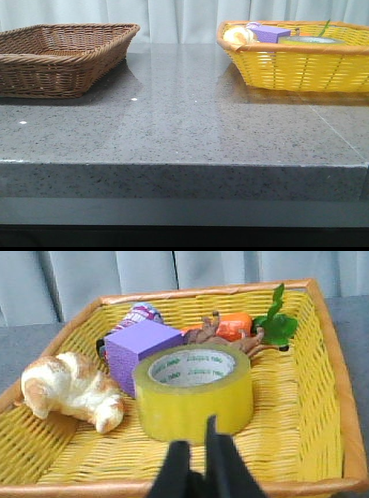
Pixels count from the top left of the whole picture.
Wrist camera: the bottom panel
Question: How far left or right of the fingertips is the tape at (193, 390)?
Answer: 4 mm to the left

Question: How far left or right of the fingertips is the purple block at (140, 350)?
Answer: 57 mm to the left

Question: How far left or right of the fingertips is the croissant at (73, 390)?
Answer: 116 mm to the left

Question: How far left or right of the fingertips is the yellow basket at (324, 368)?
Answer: 106 mm to the right

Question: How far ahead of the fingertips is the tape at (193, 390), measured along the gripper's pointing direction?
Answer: 303 mm

